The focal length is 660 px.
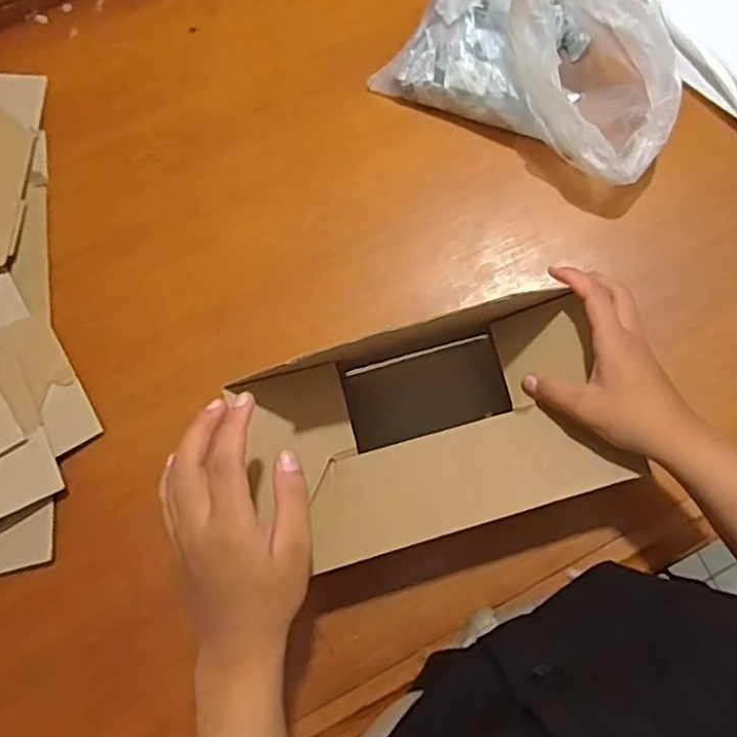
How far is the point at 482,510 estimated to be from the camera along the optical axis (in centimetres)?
47.3

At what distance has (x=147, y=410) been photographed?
0.605 meters

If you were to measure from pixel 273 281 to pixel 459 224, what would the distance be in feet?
0.587

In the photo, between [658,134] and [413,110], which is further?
[413,110]

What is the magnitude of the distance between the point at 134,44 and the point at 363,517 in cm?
54.1

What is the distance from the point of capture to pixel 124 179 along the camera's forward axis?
65.8 centimetres

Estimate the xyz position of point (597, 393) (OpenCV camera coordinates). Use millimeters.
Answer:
(157, 15, 430)

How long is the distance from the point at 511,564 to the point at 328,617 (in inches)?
5.93

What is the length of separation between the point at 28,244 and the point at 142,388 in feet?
0.589

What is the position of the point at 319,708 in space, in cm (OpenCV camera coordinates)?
(-3.1, 25.5, 54.6)

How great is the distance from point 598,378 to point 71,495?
44.0 cm

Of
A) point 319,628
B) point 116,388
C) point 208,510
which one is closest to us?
point 208,510

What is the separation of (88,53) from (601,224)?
0.548 metres

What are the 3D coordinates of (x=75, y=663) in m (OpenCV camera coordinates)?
(-0.221, 0.225, 0.583)

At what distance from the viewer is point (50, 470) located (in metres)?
0.593

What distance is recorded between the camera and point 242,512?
38.3cm

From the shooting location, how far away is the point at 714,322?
1.770ft

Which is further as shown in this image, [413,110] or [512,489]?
[413,110]

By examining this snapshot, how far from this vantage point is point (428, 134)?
0.614 m

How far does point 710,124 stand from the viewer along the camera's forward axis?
570mm

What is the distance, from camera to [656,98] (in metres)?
0.514

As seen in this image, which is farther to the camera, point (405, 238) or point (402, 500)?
point (405, 238)

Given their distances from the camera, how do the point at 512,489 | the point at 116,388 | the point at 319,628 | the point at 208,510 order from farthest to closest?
1. the point at 116,388
2. the point at 319,628
3. the point at 512,489
4. the point at 208,510
